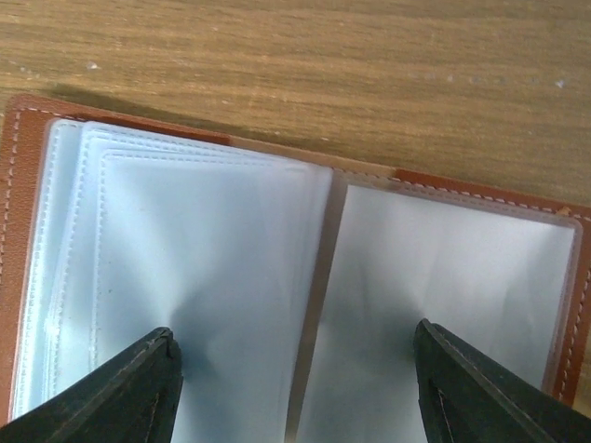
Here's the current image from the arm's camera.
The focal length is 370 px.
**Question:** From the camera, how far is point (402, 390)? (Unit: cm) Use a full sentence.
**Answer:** Point (402, 390) lies at roughly 9.9 centimetres from the camera.

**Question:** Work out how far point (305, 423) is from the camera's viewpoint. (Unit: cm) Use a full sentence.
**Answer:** The estimated depth of point (305, 423) from the camera is 10.1 centimetres.

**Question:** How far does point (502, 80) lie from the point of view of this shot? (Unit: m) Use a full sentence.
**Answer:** From where the picture was taken, point (502, 80) is about 0.098 metres away.

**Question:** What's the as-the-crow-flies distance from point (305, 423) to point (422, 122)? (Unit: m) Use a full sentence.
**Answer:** The vector from point (305, 423) to point (422, 122) has a length of 0.089 metres.

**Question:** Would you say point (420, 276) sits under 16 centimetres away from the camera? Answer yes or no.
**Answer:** Yes.

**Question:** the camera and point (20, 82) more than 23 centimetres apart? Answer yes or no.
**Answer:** No.

